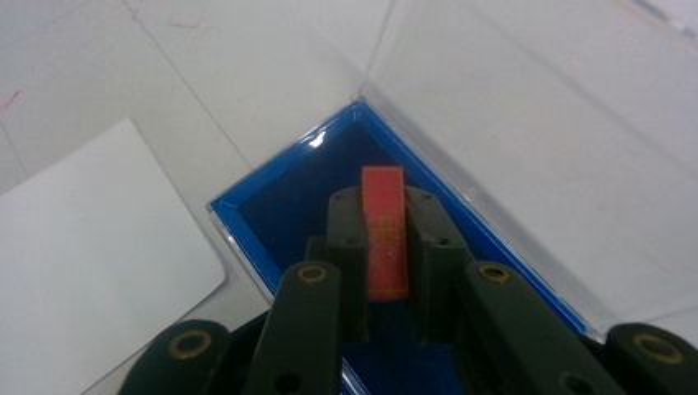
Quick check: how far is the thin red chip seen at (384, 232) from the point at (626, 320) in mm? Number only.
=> 123
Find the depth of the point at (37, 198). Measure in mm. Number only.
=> 174
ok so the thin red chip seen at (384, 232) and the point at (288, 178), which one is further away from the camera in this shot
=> point at (288, 178)
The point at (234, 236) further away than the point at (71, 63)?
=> No.
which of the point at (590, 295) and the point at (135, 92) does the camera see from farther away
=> point at (135, 92)
